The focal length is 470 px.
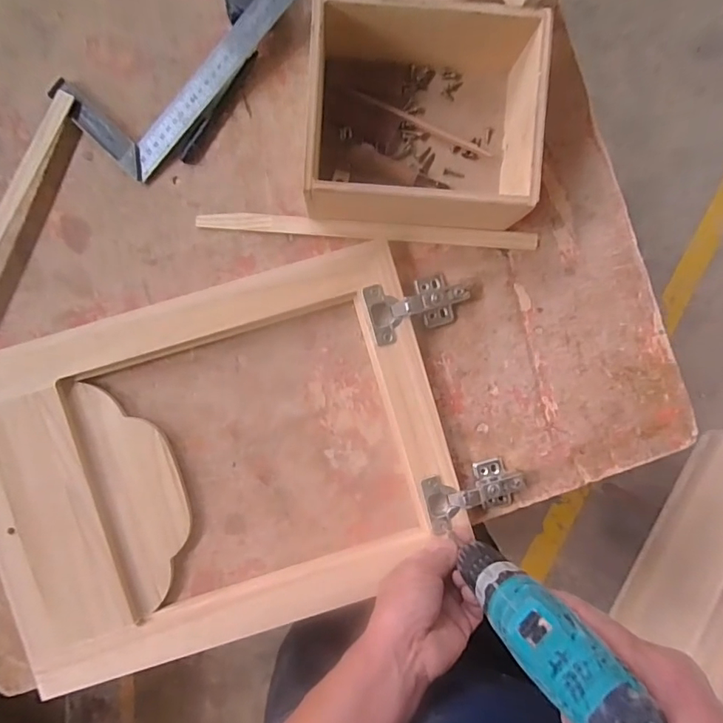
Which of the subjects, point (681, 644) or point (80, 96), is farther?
point (681, 644)

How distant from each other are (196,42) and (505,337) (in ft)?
1.465

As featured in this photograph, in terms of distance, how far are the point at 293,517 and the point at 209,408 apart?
0.489 ft

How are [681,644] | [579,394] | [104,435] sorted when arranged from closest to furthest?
1. [104,435]
2. [579,394]
3. [681,644]

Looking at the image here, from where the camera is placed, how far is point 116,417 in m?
0.475

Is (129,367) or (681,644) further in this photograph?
(681,644)

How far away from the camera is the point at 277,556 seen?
0.503 metres

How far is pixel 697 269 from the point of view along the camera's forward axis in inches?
52.92

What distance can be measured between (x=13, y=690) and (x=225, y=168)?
60.8 centimetres

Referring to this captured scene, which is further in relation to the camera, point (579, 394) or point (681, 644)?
point (681, 644)

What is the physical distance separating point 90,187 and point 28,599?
43.3 cm

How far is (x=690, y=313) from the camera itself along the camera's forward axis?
4.438ft

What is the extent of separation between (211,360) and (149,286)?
10.0 centimetres

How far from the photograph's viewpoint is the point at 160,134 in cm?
48.1

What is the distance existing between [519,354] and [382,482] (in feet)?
0.668

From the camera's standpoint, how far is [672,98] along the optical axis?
1314 millimetres

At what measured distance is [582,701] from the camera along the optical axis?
26.8 centimetres

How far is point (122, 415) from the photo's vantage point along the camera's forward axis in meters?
0.477

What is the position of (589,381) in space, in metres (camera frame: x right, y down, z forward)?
(0.247, 0.023, 0.522)

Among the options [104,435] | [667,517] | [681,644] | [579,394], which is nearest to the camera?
[104,435]

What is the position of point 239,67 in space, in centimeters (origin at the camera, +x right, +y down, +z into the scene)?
(-12.5, -29.6, 48.3)

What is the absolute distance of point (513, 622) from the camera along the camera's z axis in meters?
0.330

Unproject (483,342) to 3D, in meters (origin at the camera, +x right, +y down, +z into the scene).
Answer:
(0.130, -0.019, 0.515)
